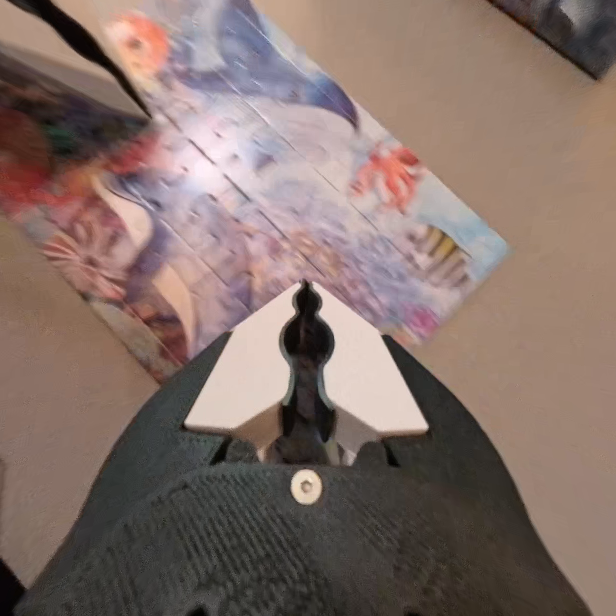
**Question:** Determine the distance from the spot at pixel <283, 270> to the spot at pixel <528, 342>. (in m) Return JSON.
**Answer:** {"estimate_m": 0.162}

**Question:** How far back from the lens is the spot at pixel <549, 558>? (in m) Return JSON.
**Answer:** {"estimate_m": 0.045}

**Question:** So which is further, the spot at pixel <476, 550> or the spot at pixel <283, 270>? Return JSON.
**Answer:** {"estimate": "spot at pixel <283, 270>"}

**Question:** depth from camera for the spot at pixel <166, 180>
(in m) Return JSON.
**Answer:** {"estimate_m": 0.163}

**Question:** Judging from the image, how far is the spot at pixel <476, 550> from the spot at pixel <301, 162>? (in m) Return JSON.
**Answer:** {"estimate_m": 0.192}

